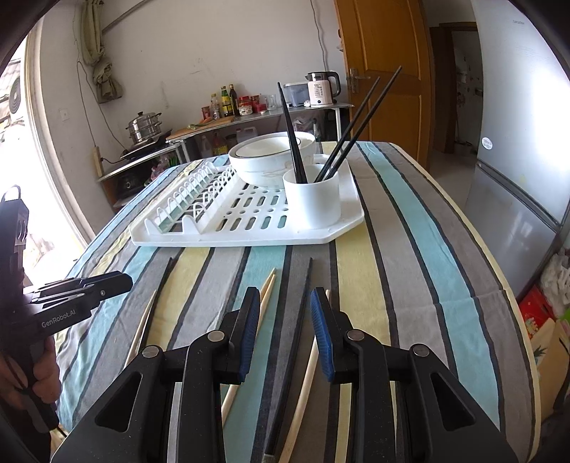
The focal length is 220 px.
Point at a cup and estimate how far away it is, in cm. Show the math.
Location: (313, 203)
Edges: (287, 200), (339, 193)
Span in the image = √((339 − 287)² + (200 − 193)²) = 52 px
True span ≈ 6.2 cm
Depth = focal length × true span ÷ span in the image = 220 × 6.2 ÷ 52 = 26.2 cm
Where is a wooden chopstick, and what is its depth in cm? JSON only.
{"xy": [266, 290], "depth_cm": 21.7}
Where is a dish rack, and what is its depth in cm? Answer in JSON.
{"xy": [212, 208], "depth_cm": 33.8}
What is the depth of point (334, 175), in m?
0.25
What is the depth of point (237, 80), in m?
1.32
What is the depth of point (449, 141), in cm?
218.9
